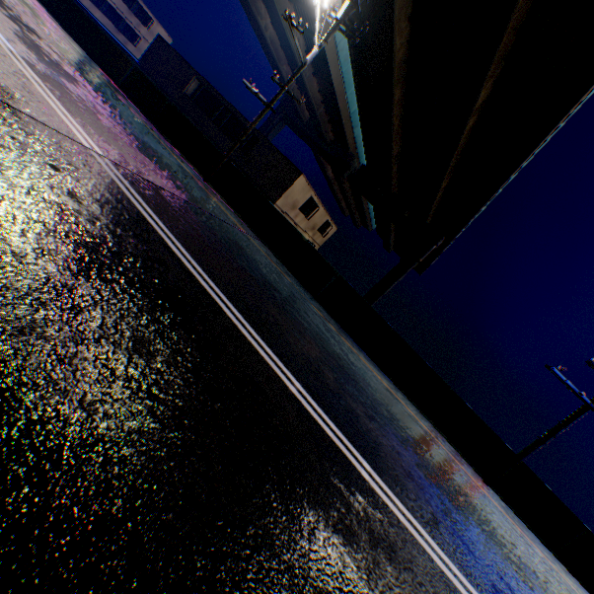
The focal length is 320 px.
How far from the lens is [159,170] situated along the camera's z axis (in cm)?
847

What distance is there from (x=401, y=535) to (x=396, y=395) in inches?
261

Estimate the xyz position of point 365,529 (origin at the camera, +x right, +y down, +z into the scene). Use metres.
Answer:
(0.69, 2.34, 3.14)

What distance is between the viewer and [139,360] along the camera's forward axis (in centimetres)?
256

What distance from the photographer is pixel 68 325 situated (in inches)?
90.4

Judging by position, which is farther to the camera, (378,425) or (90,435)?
(378,425)

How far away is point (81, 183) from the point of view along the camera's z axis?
4.25 m

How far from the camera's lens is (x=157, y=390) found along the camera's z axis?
2462 mm

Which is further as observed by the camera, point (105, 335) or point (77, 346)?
point (105, 335)

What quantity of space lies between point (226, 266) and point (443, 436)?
9412 millimetres

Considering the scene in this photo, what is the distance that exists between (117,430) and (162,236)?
3674mm

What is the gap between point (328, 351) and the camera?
7.48m

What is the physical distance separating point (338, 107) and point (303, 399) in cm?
4061

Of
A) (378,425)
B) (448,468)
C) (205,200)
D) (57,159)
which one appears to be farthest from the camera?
(205,200)

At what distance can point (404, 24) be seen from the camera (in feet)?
64.8

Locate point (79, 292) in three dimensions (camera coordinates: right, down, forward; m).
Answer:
(-1.79, -0.04, 2.64)

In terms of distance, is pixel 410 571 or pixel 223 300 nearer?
pixel 410 571

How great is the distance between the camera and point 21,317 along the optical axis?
2059 millimetres

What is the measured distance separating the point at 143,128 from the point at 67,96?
16.4 feet

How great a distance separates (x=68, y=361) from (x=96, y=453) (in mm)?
657

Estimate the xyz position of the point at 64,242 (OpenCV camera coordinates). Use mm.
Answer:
(-2177, -512, 3004)

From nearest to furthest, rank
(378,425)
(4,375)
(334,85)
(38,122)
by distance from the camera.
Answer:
(4,375) → (38,122) → (378,425) → (334,85)

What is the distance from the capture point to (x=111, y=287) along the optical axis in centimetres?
302
